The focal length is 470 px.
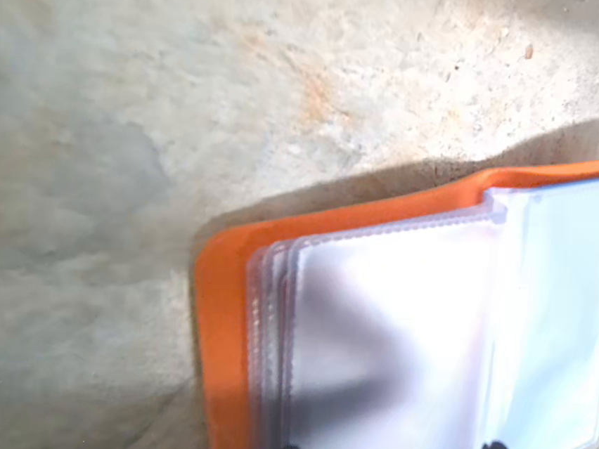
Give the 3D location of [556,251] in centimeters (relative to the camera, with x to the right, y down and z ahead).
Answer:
(7.4, 0.8, 12.5)

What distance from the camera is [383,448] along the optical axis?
4.28 inches

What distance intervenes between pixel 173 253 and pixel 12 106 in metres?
0.029

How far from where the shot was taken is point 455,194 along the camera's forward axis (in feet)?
0.351

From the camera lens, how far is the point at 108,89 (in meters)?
0.072

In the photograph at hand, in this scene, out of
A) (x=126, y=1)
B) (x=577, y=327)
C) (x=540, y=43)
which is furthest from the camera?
(x=577, y=327)

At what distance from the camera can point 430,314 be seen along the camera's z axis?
10.4 cm

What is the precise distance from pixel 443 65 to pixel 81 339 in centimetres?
8.4

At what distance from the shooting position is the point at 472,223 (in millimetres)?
101

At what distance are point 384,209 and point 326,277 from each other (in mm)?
20

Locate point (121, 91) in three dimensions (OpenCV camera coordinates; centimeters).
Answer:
(-2.4, -1.8, 7.3)

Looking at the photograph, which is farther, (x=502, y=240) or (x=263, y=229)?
(x=502, y=240)

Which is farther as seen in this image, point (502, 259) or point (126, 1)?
point (502, 259)

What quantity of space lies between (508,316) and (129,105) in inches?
4.06

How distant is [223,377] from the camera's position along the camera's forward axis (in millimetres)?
91

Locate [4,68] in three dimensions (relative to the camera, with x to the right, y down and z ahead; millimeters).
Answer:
(-36, -19, 66)

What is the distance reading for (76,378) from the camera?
0.082 meters

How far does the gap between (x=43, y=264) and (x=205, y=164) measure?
0.026 meters

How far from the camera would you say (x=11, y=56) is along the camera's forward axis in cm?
6.6

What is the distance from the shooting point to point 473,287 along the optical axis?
10.7 centimetres

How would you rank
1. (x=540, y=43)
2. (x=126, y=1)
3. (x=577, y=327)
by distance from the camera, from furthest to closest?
(x=577, y=327) → (x=540, y=43) → (x=126, y=1)

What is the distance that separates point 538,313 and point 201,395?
0.308 feet
